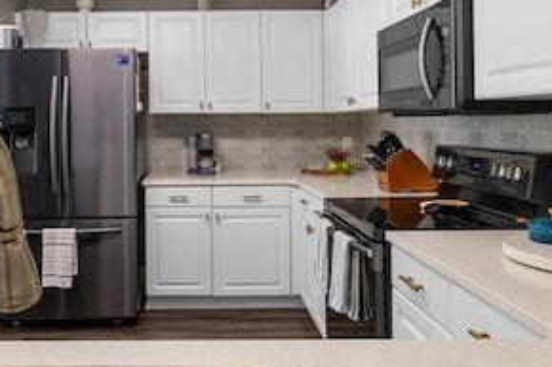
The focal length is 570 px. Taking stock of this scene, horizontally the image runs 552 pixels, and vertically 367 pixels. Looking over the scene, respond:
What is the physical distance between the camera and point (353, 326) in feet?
8.06

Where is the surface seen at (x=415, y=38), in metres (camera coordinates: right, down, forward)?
(0.54, -0.58, 2.29)

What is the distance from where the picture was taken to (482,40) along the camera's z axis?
1.90 m

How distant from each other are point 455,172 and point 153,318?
6.61 ft

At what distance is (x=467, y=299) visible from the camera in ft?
5.03

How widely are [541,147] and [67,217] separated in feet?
8.22

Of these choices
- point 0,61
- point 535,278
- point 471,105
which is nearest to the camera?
point 535,278

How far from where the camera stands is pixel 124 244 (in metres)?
3.44

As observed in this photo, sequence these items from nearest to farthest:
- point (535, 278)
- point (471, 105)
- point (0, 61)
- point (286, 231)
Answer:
point (535, 278) → point (471, 105) → point (0, 61) → point (286, 231)

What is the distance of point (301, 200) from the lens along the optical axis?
3636 millimetres

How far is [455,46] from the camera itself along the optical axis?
1992 mm

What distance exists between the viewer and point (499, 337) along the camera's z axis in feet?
4.56

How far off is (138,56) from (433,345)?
317 centimetres

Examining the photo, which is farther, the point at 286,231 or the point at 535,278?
the point at 286,231

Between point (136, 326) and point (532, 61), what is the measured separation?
2686 millimetres

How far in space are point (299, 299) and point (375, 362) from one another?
121 inches

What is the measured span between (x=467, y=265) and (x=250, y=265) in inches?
89.1

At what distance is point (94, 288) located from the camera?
134 inches

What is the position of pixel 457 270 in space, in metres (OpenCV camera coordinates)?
(0.45, 0.21, 1.56)

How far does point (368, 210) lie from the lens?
2.45 meters

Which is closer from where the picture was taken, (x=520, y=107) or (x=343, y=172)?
(x=520, y=107)

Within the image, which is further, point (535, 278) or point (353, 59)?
point (353, 59)

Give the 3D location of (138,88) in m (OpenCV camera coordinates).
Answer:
(-0.89, -0.61, 3.51)
